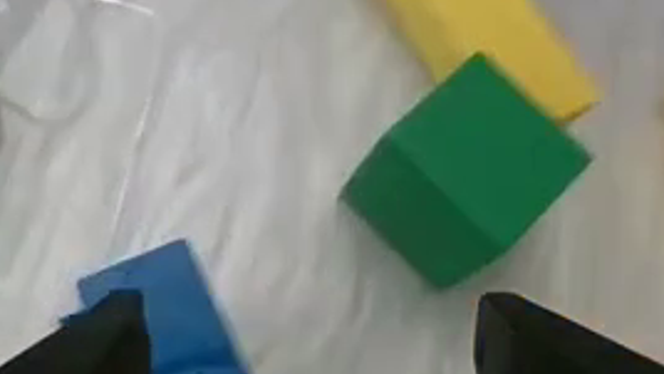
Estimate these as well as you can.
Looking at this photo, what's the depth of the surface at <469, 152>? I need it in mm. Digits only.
154
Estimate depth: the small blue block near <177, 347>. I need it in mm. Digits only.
121
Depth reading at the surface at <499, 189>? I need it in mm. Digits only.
152
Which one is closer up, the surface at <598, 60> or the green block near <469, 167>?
green block near <469, 167>
